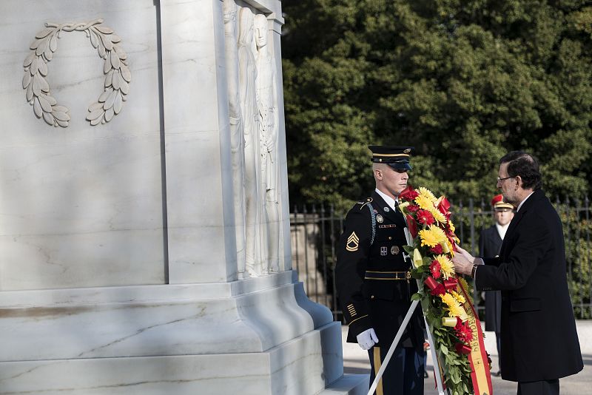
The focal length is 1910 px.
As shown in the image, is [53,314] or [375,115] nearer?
[53,314]

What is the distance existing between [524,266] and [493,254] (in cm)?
928

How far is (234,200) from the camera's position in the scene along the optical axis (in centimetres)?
1062

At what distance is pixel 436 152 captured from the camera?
3844 centimetres

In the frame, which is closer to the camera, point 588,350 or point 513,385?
point 513,385

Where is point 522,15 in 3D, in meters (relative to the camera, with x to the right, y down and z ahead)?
(4.32, -3.46, 36.31)

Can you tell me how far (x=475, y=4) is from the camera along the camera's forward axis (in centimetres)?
3669

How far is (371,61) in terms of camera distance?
40.2 metres

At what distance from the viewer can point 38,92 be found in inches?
423

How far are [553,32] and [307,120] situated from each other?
572cm

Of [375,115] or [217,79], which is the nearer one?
[217,79]

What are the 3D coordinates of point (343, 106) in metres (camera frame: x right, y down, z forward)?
(0.98, -1.87, 38.97)

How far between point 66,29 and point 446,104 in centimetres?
2584

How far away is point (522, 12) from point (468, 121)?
2.32 meters

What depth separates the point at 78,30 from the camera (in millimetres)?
10680

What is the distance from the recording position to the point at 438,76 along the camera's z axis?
37.1m

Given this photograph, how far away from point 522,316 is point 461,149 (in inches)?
1105

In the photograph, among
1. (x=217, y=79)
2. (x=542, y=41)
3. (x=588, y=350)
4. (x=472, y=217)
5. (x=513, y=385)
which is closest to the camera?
(x=217, y=79)

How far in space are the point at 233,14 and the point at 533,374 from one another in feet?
9.45

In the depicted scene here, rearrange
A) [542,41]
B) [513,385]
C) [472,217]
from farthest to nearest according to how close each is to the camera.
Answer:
[542,41] > [472,217] > [513,385]

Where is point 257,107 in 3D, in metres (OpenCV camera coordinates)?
(-0.23, -0.55, 11.68)

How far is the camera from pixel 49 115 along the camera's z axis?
421 inches

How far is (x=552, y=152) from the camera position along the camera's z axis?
3700cm
